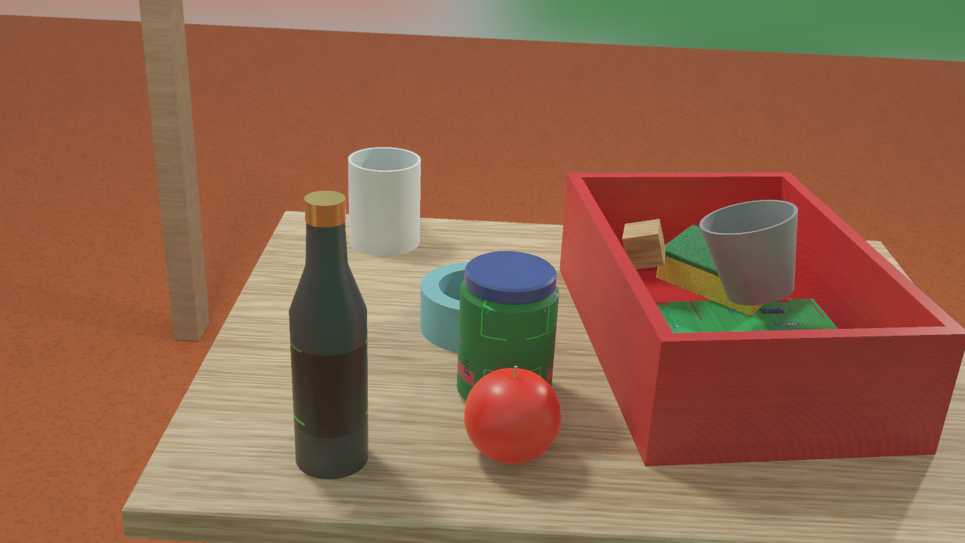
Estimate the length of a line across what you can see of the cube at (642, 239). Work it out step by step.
True size ~ 4.5 cm
Edges: (640, 222), (647, 267)
Size in pixels = sqrt((647 - 640)**2 + (267 - 222)**2) = 46 px
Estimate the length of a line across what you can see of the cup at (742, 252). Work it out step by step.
True size ~ 7.6 cm
Edges: (709, 252), (795, 252)
Size in pixels = 795 - 709 = 86 px
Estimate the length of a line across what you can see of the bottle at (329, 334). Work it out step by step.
True size ~ 5.8 cm
Edges: (289, 336), (366, 334)
Size in pixels = sqrt((366 - 289)**2 + (336 - 334)**2) = 77 px
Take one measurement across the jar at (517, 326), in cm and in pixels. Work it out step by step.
True size ~ 8.4 cm
Edges: (459, 324), (555, 328)
Size in pixels = sqrt((555 - 459)**2 + (328 - 324)**2) = 96 px
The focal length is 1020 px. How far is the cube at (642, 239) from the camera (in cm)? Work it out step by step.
Distance = focal length * true size / size in pixels = 1020 * 4.5 / 46 = 99.8 cm
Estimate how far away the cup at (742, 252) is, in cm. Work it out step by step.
Distance = focal length * true size / size in pixels = 1020 * 7.6 / 86 = 90.1 cm
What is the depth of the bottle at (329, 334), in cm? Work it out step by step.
Distance = focal length * true size / size in pixels = 1020 * 5.8 / 77 = 76.8 cm
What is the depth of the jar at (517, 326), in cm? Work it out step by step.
Distance = focal length * true size / size in pixels = 1020 * 8.4 / 96 = 89.2 cm
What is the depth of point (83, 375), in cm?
227.4
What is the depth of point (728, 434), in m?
0.853
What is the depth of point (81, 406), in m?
2.167
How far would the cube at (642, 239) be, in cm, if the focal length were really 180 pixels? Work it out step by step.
Distance = focal length * true size / size in pixels = 180 * 4.5 / 46 = 17.6 cm
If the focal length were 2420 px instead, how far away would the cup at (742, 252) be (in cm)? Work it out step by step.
Distance = focal length * true size / size in pixels = 2420 * 7.6 / 86 = 213.9 cm
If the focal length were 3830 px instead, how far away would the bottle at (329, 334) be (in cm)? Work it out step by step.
Distance = focal length * true size / size in pixels = 3830 * 5.8 / 77 = 288.5 cm
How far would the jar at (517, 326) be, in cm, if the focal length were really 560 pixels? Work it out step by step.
Distance = focal length * true size / size in pixels = 560 * 8.4 / 96 = 49.0 cm
